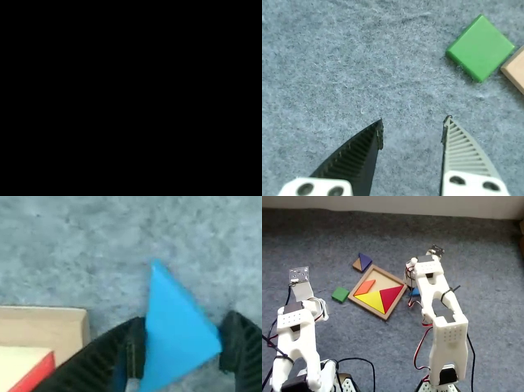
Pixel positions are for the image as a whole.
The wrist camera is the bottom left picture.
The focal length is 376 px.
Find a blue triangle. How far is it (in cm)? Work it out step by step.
Pixel: (176, 329)
Endpoints: (145, 329), (219, 337)
Size in pixels = √((219 - 145)² + (337 - 329)²) = 74 px
Actual size ≈ 2.2 cm
Distance from the camera = focal length · actual size / size in pixels = 376 · 2.2 / 74 = 11.2 cm
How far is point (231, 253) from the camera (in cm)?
10.6
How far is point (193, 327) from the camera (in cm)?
10.8
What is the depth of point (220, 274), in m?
0.11
